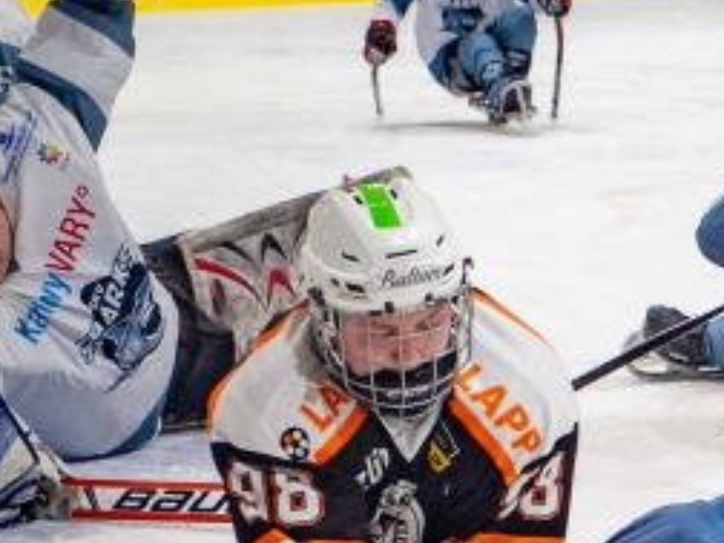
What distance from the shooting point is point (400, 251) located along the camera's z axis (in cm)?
308

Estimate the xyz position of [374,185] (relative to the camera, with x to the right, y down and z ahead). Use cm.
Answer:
(1, -10, 321)

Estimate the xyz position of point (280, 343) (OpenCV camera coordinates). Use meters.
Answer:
(-0.09, 0.08, 3.26)

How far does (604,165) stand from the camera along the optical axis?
33.4 feet

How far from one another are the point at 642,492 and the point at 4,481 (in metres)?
1.18

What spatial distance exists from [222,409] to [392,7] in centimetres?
906

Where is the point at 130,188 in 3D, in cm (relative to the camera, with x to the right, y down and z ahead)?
(-76, -27, 958)

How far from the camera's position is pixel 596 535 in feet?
16.5

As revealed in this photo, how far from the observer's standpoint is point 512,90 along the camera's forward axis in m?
11.3

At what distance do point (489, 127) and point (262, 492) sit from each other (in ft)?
27.7

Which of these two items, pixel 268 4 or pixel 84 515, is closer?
pixel 84 515

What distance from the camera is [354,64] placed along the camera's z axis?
14004 millimetres

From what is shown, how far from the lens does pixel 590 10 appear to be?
1742cm

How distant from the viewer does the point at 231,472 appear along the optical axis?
10.6 ft

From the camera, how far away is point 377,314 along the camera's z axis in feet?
10.2

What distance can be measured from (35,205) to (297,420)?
8.28 ft

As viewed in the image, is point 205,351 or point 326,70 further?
point 326,70

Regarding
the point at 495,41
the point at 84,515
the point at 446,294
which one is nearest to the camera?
the point at 446,294

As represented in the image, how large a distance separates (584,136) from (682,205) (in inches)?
76.3

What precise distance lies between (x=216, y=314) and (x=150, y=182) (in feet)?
12.2

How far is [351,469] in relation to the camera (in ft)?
10.6

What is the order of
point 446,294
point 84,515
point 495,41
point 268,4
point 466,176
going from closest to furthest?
point 446,294 < point 84,515 < point 466,176 < point 495,41 < point 268,4

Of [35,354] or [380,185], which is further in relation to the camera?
[35,354]
